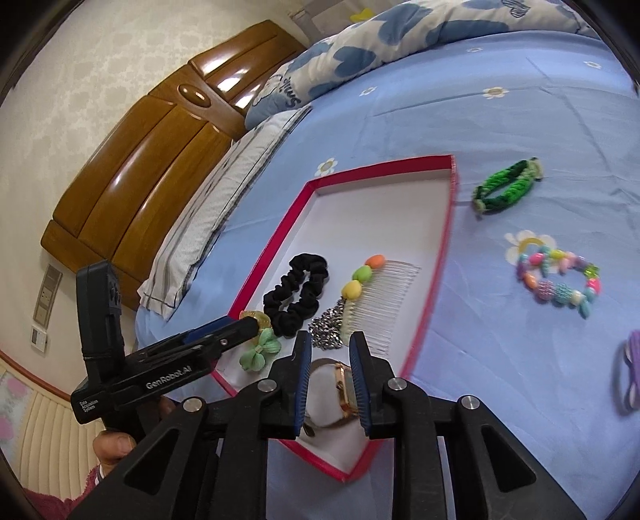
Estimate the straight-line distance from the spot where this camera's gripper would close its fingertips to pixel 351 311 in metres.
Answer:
0.074

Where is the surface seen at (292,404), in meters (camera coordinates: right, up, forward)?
(-0.011, -0.043, 0.074)

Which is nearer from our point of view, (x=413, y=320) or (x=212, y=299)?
(x=413, y=320)

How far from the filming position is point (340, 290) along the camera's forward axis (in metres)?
0.230

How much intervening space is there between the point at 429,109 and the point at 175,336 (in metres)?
0.460

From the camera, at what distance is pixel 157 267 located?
1.941 ft

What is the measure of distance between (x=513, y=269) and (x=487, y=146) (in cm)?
16.0

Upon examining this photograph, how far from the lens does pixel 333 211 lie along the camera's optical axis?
306 mm

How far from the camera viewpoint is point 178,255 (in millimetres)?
505

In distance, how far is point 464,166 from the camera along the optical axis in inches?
8.39

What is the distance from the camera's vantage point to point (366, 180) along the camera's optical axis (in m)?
0.287

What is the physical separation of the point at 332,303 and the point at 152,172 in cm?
93.3

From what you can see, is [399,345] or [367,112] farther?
[367,112]

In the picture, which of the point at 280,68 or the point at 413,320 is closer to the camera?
the point at 413,320

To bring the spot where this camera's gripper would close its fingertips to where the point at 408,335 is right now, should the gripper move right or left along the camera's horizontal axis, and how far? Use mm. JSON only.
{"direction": "right", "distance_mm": 59}

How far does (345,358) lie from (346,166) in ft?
0.933

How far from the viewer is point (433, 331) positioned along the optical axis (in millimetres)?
158

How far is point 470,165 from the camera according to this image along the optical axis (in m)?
0.208

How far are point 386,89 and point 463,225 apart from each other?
454 mm

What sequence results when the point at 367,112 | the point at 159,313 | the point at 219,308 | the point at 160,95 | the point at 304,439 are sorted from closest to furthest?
1. the point at 304,439
2. the point at 219,308
3. the point at 367,112
4. the point at 159,313
5. the point at 160,95

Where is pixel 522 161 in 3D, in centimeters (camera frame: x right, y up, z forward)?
(18.3, 10.6, 15.6)

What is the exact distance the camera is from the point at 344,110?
19.44 inches

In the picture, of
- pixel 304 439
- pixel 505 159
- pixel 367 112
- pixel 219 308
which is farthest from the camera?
pixel 367 112

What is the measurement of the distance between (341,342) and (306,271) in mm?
89

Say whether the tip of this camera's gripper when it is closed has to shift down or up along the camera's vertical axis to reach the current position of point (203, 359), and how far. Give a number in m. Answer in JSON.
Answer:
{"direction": "down", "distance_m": 0.019}

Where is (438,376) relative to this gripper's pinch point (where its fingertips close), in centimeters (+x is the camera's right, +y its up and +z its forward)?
(7.2, -2.9, 0.9)

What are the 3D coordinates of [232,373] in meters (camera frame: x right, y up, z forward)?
(-0.105, -0.111, 0.250)
